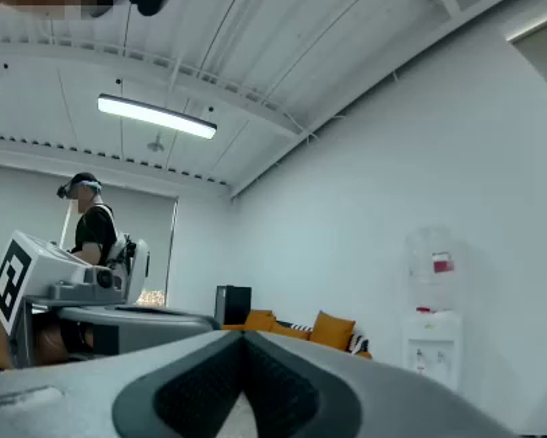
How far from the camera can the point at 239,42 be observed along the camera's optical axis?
1.44 meters

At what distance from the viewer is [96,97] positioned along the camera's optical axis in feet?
5.27

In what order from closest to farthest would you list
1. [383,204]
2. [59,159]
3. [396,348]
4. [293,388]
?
[293,388], [396,348], [383,204], [59,159]

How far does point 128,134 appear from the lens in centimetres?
221.8

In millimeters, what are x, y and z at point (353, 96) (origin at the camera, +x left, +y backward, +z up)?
(-801, -1795, 1188)

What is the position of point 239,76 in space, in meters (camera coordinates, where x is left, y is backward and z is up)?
(0.301, -1.762, 1.414)

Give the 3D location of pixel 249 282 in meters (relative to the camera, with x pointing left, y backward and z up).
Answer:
(0.336, -2.880, -0.934)

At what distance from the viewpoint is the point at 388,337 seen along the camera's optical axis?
49.34 inches

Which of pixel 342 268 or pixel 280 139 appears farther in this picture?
pixel 280 139

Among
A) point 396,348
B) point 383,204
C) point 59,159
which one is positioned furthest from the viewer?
point 59,159

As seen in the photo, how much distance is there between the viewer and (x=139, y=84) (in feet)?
5.30

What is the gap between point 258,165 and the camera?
3.05 meters

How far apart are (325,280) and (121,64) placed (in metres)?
2.79

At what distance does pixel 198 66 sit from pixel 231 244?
8.838 ft

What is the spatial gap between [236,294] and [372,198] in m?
2.09

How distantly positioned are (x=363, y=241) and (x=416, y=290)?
2.141 ft

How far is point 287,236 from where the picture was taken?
2410 millimetres

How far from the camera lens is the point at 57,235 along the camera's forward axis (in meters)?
2.03

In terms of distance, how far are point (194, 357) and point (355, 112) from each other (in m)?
2.35

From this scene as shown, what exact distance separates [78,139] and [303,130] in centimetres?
315.7

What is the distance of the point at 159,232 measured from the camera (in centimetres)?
295.2

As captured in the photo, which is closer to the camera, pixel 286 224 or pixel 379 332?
pixel 379 332

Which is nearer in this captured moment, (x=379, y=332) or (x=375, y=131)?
(x=379, y=332)
